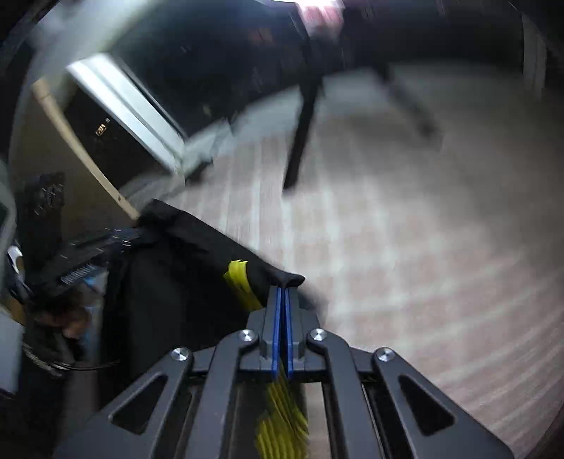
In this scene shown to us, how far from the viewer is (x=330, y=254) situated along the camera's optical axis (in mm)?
237

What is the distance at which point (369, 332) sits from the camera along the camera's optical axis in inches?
7.22

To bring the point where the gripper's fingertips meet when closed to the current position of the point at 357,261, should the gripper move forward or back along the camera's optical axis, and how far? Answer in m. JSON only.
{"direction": "forward", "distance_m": 0.091}

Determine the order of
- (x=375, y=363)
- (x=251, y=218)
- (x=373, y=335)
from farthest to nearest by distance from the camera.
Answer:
(x=251, y=218)
(x=373, y=335)
(x=375, y=363)

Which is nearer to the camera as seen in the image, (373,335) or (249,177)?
(373,335)

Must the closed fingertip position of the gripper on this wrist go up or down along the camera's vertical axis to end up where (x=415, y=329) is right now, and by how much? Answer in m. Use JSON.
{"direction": "down", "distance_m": 0.053}

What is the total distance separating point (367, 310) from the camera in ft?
0.636

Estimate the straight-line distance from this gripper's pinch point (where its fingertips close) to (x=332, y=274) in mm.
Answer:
110

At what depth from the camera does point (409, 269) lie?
19.3 cm

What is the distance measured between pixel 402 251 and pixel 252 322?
182 mm

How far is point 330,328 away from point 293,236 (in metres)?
0.118

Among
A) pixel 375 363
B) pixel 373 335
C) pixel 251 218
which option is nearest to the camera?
pixel 375 363

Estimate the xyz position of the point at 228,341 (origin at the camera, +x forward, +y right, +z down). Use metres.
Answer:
(0.073, -0.020, 0.040)

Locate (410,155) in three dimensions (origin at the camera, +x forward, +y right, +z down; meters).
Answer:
(0.249, 0.178, -0.111)

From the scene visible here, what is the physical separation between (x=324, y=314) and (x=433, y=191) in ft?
0.645

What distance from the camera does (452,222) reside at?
191 mm

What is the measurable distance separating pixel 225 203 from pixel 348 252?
0.210 m

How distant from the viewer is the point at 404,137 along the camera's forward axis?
0.864 ft

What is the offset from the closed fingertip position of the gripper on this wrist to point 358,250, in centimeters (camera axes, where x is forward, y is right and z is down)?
(9.6, 8.2, -2.1)

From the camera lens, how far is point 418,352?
0.153 m

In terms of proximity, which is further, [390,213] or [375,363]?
[390,213]

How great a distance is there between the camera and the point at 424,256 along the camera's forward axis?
0.629 feet

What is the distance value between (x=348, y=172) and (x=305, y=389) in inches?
10.53

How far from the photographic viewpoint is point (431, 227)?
0.200m

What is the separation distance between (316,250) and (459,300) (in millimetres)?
171

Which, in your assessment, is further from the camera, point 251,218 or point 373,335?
point 251,218

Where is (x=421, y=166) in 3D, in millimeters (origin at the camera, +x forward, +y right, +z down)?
(235, 186, -93)
